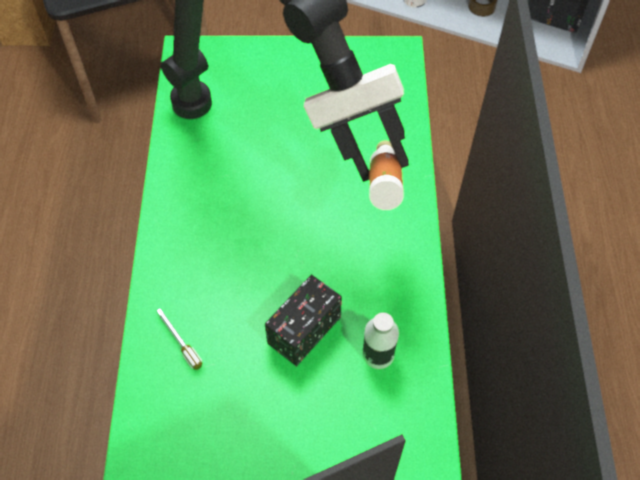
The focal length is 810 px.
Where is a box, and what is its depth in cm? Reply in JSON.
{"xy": [303, 319], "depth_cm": 129.1}
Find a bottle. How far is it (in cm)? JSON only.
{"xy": [385, 178], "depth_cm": 117.2}
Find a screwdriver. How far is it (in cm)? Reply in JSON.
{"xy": [185, 348], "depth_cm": 133.2}
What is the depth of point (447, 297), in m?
2.243
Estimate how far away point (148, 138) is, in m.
2.531
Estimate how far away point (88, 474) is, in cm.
198.8
